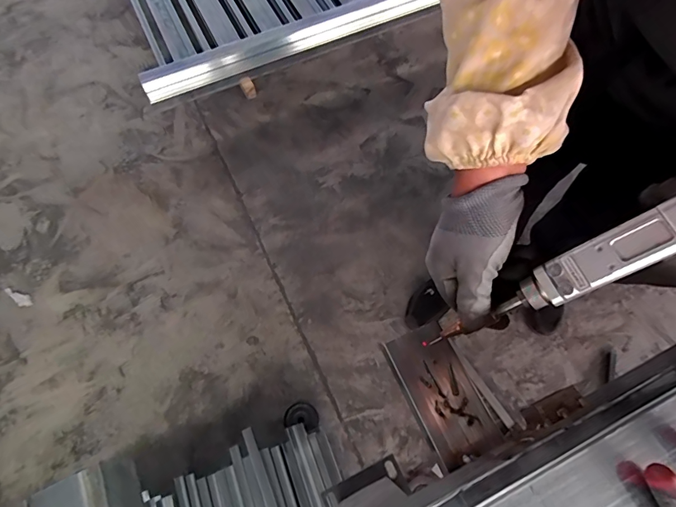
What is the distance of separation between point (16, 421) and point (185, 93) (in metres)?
1.066

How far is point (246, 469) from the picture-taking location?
89.0 cm

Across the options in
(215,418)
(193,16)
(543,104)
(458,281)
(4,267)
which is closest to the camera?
(543,104)

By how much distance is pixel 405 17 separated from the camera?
1490 millimetres

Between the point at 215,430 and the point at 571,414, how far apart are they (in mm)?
922

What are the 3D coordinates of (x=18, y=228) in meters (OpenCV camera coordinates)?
(-1.000, -0.080, 1.262)

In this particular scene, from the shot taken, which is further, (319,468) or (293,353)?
(293,353)

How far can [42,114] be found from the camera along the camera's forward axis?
144.8cm

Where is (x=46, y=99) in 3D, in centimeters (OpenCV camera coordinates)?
(-106.9, -56.5, 147.7)

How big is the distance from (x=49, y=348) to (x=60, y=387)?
121 millimetres

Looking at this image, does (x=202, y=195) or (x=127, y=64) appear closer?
(x=202, y=195)

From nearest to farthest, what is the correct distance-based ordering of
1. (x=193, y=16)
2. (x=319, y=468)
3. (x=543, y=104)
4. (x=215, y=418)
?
(x=543, y=104) < (x=319, y=468) < (x=215, y=418) < (x=193, y=16)

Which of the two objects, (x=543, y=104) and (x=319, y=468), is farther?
(x=319, y=468)

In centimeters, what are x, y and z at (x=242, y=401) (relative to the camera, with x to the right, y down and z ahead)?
(-24.7, 38.5, 104.7)

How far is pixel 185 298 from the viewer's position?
1161 mm

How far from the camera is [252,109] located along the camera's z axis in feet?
4.676

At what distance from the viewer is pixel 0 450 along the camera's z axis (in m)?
1.007

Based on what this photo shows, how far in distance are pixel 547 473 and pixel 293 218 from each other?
1.073 m

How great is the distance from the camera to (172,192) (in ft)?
4.245

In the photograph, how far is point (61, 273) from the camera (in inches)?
46.98

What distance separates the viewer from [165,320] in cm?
113.5

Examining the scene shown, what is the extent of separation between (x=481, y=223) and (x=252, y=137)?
120.1cm

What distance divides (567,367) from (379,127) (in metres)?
0.918
